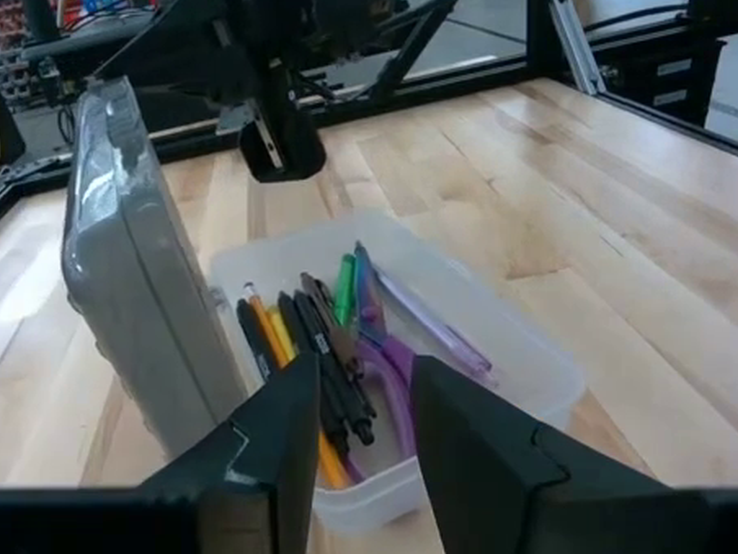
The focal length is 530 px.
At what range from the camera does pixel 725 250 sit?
361 millimetres

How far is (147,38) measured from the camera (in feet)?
0.913

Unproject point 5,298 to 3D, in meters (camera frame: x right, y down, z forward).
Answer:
(-0.322, 0.019, 0.435)

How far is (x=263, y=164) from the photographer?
32.8 centimetres

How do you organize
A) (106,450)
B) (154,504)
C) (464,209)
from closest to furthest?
(154,504), (106,450), (464,209)

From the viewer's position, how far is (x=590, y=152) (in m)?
0.513

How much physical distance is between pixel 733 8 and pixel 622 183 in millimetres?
477

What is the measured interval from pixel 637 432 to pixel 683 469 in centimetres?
2.3

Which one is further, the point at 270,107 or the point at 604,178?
the point at 604,178

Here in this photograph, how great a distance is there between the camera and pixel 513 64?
73.9 centimetres

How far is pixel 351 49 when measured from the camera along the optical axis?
11.37 inches

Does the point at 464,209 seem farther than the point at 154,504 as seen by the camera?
Yes

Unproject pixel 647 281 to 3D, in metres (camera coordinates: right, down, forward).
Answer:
(0.172, 0.003, 0.347)

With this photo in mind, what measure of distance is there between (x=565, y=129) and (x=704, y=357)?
1.132ft

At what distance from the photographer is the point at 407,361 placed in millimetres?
290

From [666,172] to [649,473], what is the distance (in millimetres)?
310

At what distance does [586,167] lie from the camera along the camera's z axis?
492 mm

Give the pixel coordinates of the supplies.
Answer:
(320, 353)
